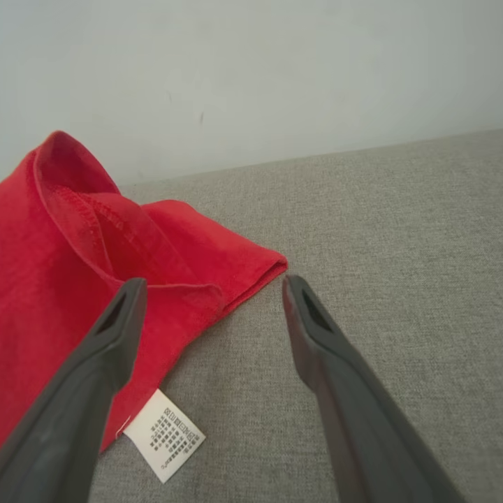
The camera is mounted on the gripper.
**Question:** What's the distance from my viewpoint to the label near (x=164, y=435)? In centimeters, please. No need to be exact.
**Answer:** 15

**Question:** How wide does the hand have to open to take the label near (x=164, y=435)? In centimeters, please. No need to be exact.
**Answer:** 3

